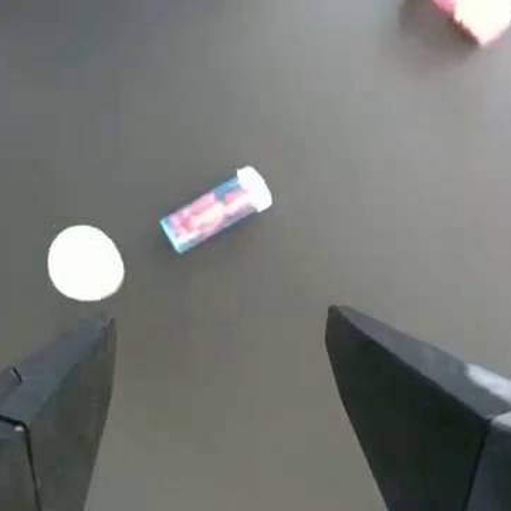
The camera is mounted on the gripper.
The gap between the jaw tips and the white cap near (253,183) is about 17.0 cm.
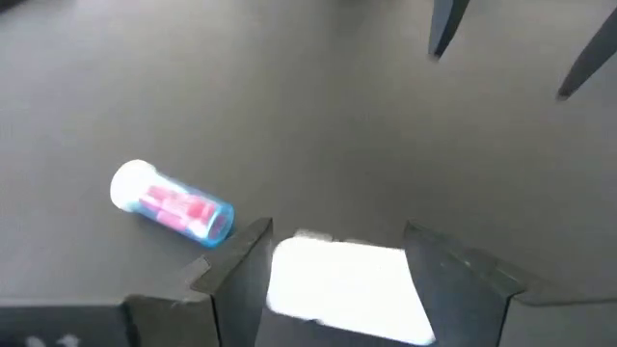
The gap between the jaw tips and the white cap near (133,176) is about 12.0 cm.
